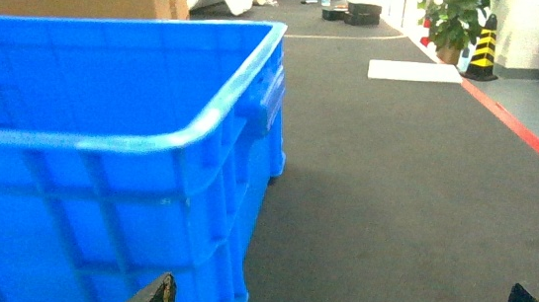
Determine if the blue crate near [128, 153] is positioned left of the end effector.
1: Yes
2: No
1: Yes
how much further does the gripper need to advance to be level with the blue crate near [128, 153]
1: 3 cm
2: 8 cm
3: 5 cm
2: 8 cm
